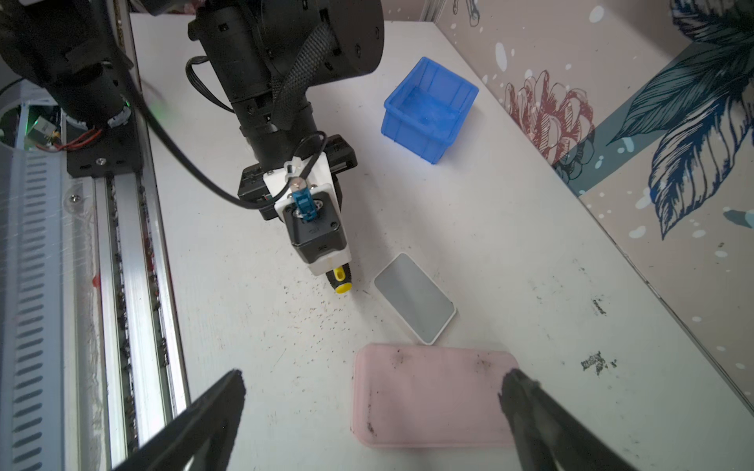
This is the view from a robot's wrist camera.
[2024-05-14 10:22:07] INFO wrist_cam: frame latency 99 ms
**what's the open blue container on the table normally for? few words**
Holding or sorting small items

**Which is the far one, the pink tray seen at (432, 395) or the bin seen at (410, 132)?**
the bin

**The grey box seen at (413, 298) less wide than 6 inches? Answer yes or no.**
yes

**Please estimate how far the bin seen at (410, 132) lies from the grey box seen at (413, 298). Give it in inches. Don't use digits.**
eleven inches

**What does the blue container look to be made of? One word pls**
Plastic

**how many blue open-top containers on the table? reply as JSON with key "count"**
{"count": 1}

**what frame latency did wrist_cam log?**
The wrist_cam logged a frame latency of 99 ms.

